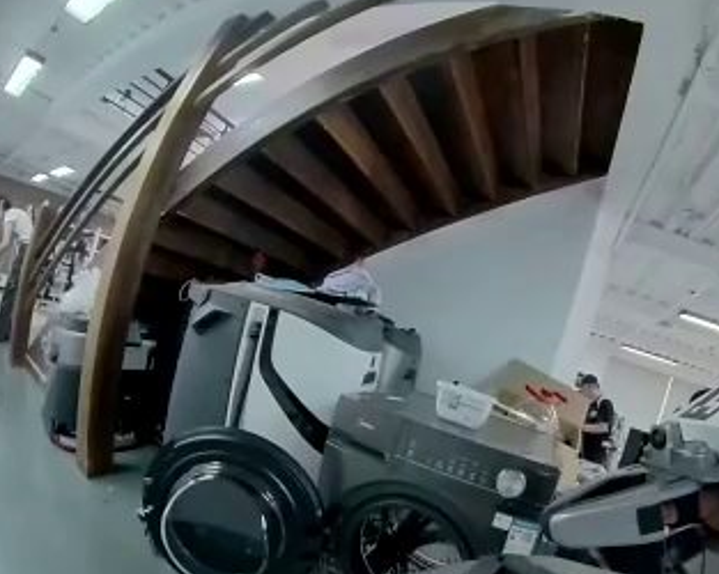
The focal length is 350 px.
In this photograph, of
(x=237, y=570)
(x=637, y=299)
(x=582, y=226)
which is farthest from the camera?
(x=637, y=299)

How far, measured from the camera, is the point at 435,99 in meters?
1.546

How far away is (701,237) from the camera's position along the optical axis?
1.892 metres

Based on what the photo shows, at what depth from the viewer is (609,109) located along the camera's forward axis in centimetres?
152.5

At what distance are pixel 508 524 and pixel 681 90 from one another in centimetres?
171.3

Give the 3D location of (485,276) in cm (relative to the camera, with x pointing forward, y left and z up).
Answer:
(218.6, -80.1, 9.0)

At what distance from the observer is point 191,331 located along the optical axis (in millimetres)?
1274

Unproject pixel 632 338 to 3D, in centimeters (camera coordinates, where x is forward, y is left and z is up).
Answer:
(354.7, -349.4, -52.3)

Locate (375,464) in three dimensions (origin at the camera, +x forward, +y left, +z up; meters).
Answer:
(0.778, -0.018, -0.422)

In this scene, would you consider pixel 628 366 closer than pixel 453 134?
No

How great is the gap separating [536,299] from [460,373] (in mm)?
689

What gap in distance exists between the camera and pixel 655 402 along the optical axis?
328.3 cm

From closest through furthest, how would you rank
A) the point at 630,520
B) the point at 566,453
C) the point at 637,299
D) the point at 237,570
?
the point at 630,520 → the point at 237,570 → the point at 566,453 → the point at 637,299

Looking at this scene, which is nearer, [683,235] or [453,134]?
[453,134]

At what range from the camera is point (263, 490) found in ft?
2.500

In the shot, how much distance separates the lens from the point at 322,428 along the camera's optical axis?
3.578 feet

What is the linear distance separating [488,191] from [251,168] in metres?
1.338

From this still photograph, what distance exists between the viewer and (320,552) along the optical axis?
77.3 cm

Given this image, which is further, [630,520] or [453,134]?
[453,134]

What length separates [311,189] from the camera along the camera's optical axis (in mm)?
1869

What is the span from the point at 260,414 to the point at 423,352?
4.449ft

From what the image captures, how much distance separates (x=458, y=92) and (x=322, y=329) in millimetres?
1118

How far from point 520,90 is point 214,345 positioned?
5.223 feet
